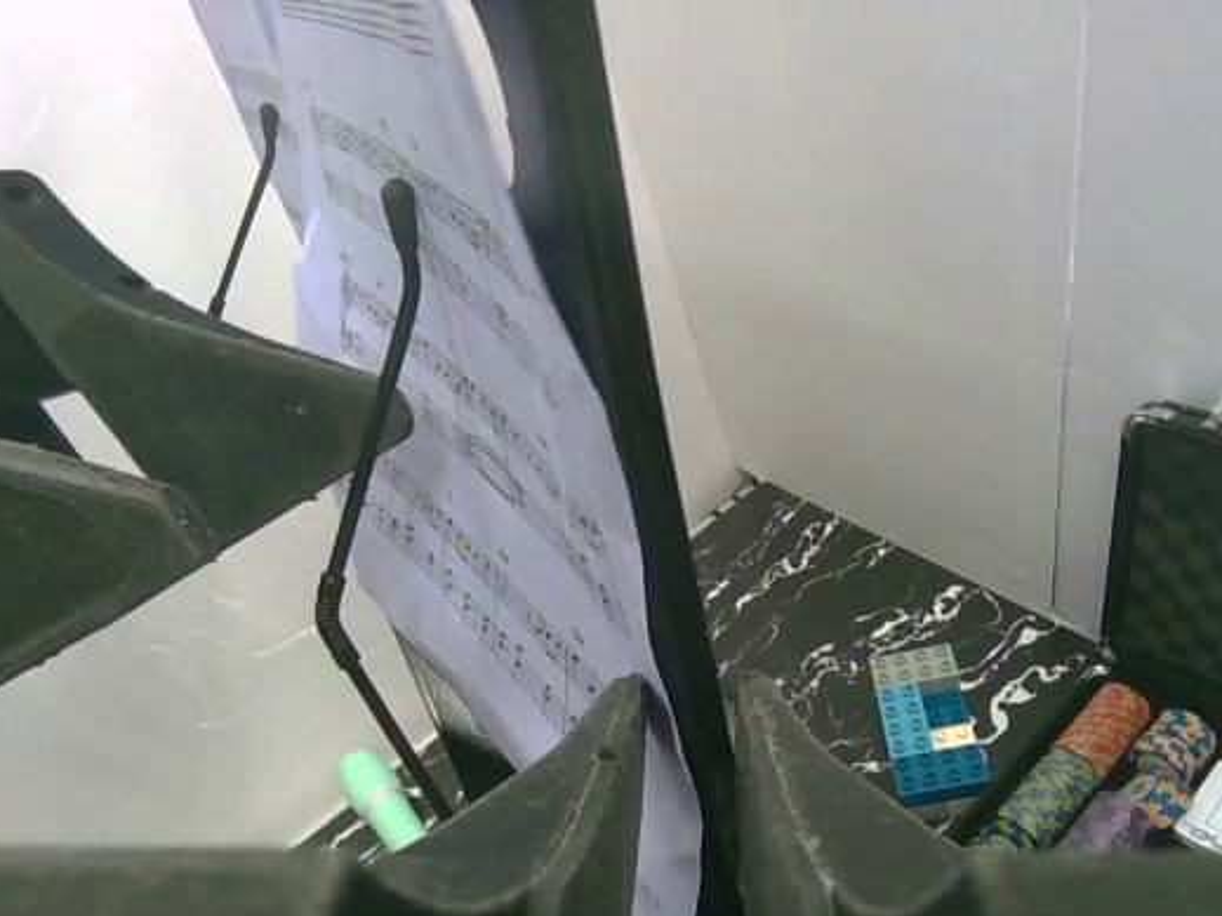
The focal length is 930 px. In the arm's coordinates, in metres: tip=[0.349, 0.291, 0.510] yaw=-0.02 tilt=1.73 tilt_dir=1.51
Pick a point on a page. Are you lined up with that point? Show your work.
Page: pixel (495, 554)
Spot straight below the gripper: (688, 697)
Offset right in the image ≈ -0.044 m
Offset up in the image ≈ 0.053 m
Image right, in the arm's axes = (cos(yaw), sin(yaw)) = (cos(-0.02), sin(-0.02)) = (1.000, -0.020)
Image up, in the arm's axes = (-sin(yaw), cos(yaw)) = (0.020, 1.000)
Move = offset right × image right + offset up × image up = -0.044 × (1.000, -0.020) + 0.053 × (0.020, 1.000) = (-0.043, 0.054) m
New position = tip + move = (0.349, 0.291) + (-0.043, 0.054) = (0.306, 0.345) m
Distance to move = √((-0.043)² + 0.054²) = 0.069 m
Lined up (within 0.02 m)? 0.069 ≥ 0.02, so no
